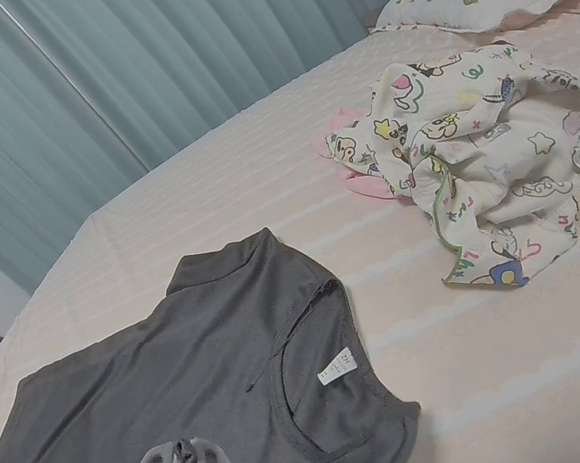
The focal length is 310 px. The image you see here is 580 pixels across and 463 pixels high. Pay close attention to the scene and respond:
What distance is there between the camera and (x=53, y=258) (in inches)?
73.06

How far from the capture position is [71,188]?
1599 mm

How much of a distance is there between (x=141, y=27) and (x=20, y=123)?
0.91 m

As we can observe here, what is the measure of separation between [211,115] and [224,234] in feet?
4.01

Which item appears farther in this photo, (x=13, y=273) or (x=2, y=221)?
(x=13, y=273)

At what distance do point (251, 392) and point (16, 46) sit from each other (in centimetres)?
195.0

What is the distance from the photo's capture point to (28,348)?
53.9 centimetres

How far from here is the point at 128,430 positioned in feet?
0.84

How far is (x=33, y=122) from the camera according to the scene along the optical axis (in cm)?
134.4

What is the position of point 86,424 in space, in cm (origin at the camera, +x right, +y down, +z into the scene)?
(-23.8, 24.0, 27.9)

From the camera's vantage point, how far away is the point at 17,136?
1350 mm

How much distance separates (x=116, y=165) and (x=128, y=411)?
163.7cm

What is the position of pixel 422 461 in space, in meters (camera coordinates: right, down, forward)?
(0.097, 0.138, 0.171)

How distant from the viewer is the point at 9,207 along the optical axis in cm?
156.6

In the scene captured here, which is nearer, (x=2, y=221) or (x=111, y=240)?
(x=111, y=240)

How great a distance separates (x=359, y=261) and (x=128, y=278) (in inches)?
17.96

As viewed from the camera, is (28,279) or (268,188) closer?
(268,188)

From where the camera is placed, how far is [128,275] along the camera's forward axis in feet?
1.86

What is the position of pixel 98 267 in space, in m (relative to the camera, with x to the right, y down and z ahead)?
(-0.491, 0.085, 0.703)

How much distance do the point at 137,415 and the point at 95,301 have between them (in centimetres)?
37.8

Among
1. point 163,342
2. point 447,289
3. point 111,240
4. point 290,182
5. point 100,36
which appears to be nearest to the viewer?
point 447,289

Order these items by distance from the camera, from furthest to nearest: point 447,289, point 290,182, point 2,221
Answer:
point 2,221, point 290,182, point 447,289

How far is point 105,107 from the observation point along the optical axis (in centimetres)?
140.8
